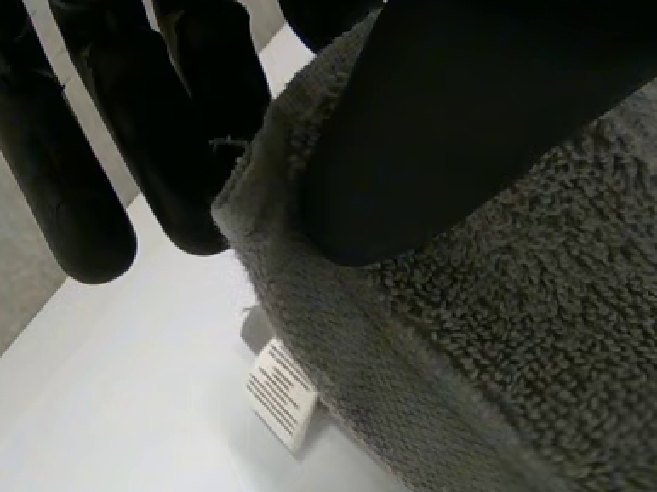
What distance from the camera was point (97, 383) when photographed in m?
0.451

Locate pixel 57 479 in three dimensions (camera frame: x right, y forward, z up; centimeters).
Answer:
(-17.0, 40.2, -14.6)

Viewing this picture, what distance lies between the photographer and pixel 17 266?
0.627 metres

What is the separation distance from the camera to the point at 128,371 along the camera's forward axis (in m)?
0.434

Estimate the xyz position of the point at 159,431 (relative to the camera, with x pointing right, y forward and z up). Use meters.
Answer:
(-0.095, 0.365, -0.104)

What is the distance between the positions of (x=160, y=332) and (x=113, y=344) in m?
0.058

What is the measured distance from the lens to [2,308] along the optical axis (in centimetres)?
62.8

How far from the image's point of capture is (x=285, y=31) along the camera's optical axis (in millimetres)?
698

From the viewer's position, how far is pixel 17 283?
0.631 m

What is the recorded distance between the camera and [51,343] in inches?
22.20

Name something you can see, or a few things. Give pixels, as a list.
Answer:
- white label (283,394)

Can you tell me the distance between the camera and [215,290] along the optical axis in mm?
433
